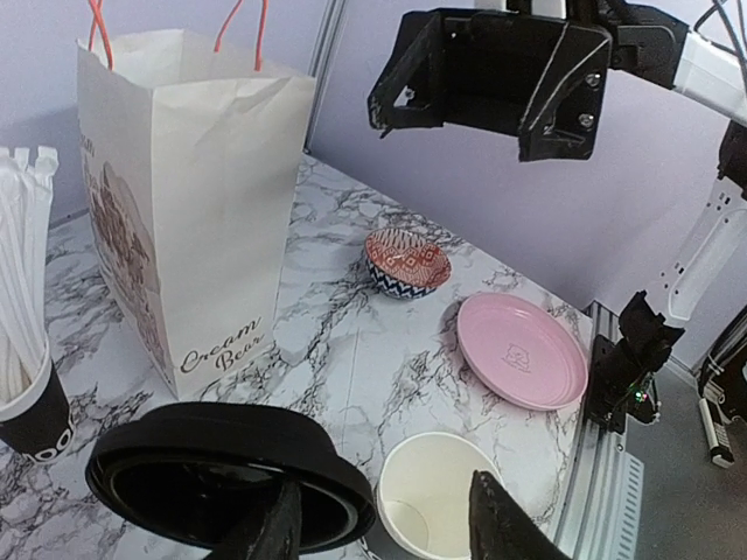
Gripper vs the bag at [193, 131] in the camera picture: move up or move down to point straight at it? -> up
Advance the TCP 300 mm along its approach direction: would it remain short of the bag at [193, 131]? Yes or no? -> no
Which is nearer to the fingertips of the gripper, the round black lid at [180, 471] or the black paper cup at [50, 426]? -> the round black lid
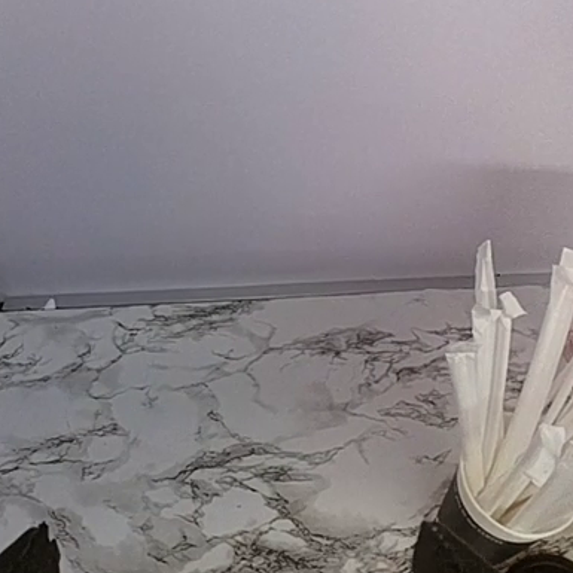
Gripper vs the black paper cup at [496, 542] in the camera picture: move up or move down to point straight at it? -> down
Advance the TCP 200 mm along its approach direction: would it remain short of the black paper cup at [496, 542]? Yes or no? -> no
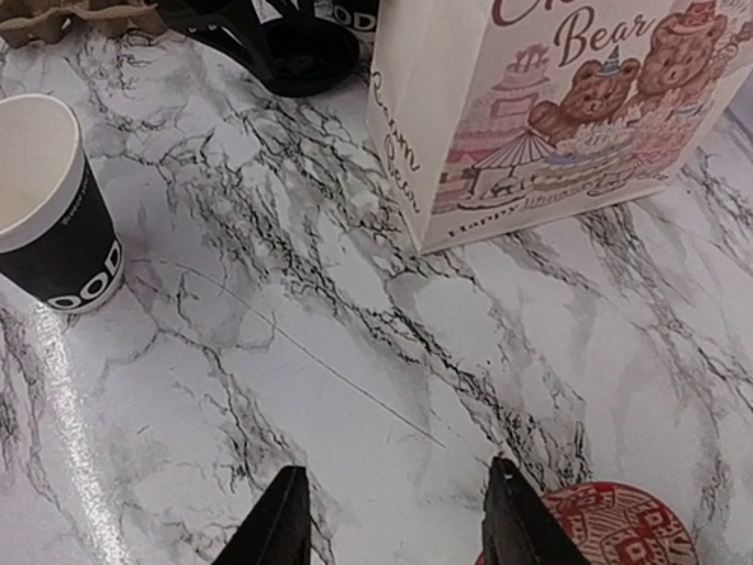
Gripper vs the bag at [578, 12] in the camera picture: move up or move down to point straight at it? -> up
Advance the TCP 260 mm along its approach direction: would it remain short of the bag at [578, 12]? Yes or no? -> no
